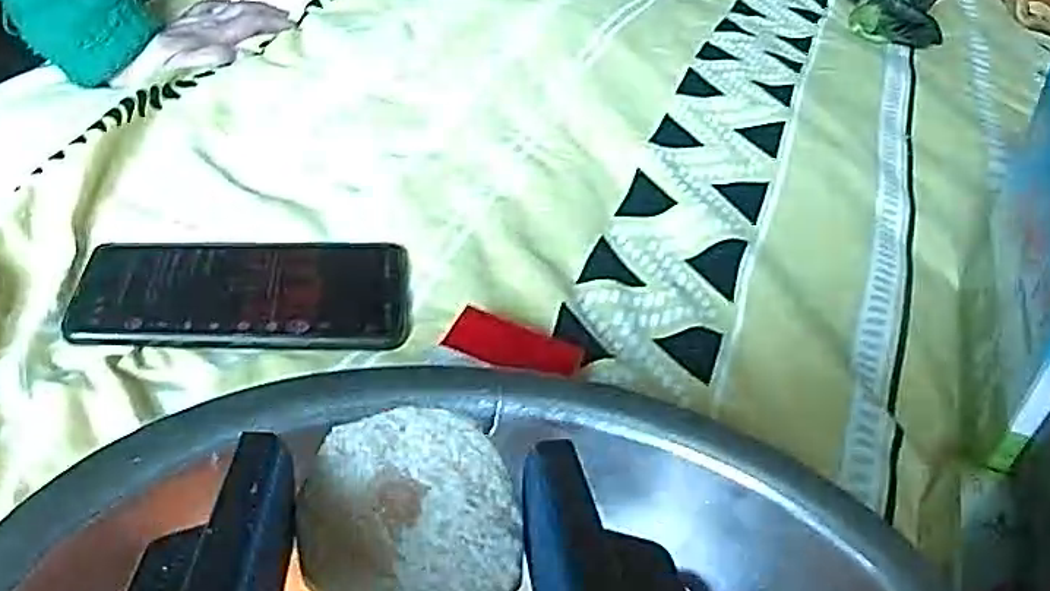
Query: If a marble started at the phone and rolled straight toward the left edge of the photo, would it cross the photo's centre line?
Result: No.
Query: To set a block down between the phone and the rough brown round fruit seen at column 414, row 543 in the image, which side of the phone should it go on, right or left?
Result: Right.
Query: Looking from the bottom of the picture upward, is the phone seen later than the rough brown round fruit seen at column 414, row 543?
Result: Yes.
Query: Suppose you tipped the photo onto its side so its top edge faced right. Which of the rough brown round fruit seen at column 414, row 543 or the phone would sit nearer the left edge?
Result: The rough brown round fruit.
